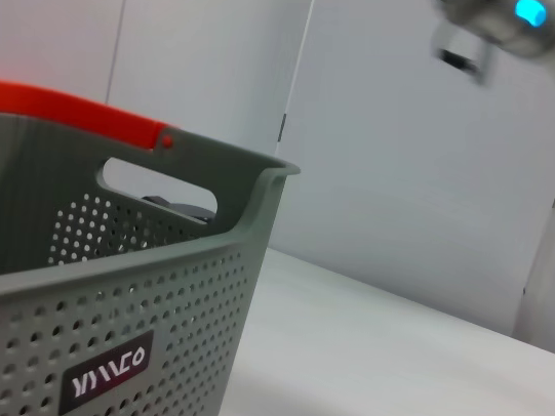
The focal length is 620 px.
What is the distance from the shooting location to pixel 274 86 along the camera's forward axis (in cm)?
87.1

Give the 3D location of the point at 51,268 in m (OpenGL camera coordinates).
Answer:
(-0.082, -0.022, -0.229)

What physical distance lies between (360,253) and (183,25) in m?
0.427

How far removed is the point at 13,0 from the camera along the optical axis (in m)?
0.482

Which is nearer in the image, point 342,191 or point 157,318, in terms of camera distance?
point 157,318

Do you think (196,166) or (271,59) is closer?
(196,166)

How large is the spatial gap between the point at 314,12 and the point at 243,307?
609mm

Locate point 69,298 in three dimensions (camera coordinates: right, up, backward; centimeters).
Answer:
(-8.0, -3.5, -24.2)

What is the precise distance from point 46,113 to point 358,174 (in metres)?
0.502

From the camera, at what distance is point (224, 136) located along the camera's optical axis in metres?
0.794

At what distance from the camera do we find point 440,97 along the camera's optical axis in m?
0.851

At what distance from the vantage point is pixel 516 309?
852 mm

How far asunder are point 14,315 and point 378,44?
741 mm

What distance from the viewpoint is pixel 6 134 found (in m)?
0.491

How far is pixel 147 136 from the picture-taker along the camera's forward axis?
485 mm

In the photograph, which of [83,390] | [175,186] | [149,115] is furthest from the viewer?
[175,186]

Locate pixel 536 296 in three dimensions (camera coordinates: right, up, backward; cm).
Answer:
(35.1, -12.1, -85.4)

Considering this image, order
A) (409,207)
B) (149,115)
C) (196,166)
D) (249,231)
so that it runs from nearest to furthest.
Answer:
(249,231) < (196,166) < (149,115) < (409,207)

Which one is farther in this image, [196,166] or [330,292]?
[330,292]

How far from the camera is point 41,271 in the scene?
224mm

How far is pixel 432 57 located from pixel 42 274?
0.728 metres

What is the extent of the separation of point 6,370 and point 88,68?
391mm

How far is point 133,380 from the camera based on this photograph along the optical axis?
30.0 cm
